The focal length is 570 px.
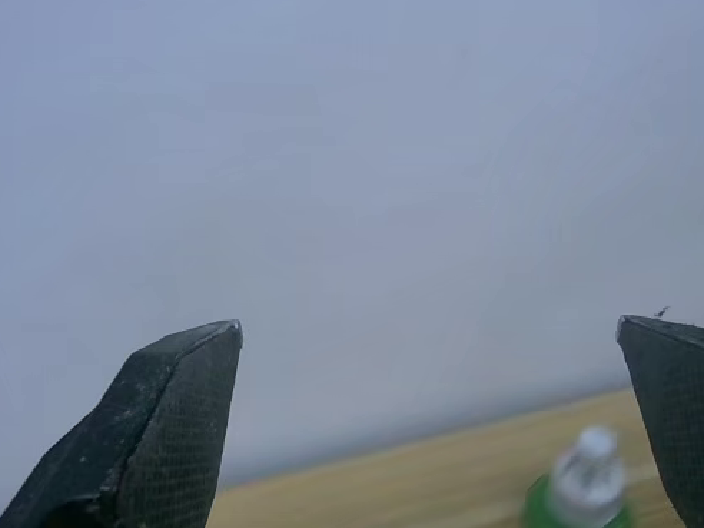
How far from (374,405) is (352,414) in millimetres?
13

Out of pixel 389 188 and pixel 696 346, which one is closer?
pixel 696 346

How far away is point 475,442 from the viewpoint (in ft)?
0.998

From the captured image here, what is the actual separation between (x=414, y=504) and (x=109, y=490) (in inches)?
9.78

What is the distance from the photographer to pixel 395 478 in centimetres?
29.6

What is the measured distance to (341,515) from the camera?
284mm

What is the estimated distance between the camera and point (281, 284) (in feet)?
0.839

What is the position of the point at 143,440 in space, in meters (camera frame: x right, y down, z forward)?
(-0.024, 0.020, 0.065)

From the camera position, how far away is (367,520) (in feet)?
0.916

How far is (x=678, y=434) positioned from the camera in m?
0.079

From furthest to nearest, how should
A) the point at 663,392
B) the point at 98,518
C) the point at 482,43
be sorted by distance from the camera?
1. the point at 482,43
2. the point at 663,392
3. the point at 98,518

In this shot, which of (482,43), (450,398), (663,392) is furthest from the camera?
(450,398)

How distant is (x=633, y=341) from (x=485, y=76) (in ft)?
0.494

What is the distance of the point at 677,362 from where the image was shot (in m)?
0.080

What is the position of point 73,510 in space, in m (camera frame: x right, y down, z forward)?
(-0.030, 0.026, 0.059)

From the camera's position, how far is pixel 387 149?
227 millimetres

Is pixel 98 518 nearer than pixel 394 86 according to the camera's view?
Yes

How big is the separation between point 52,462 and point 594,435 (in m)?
0.204

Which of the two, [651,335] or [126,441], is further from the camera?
[651,335]

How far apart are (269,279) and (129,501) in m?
0.193

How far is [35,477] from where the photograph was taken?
6.4 centimetres

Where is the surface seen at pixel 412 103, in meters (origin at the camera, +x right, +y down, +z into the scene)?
(0.023, -0.061, 0.217)

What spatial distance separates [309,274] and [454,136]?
0.284 feet
